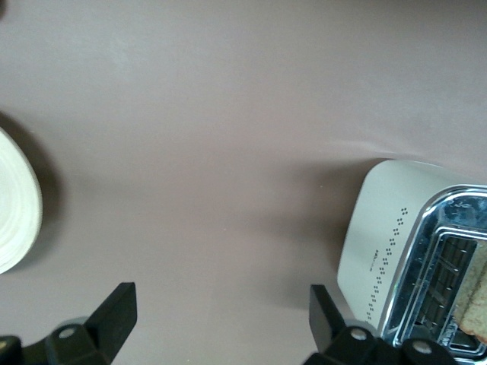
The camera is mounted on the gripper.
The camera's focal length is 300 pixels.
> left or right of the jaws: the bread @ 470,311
right
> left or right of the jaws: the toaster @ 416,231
right
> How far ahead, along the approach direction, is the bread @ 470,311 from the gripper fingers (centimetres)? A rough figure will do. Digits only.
15
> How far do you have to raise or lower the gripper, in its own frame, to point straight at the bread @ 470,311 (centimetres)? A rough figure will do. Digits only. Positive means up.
-10
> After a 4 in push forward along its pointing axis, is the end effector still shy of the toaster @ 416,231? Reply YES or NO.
YES.
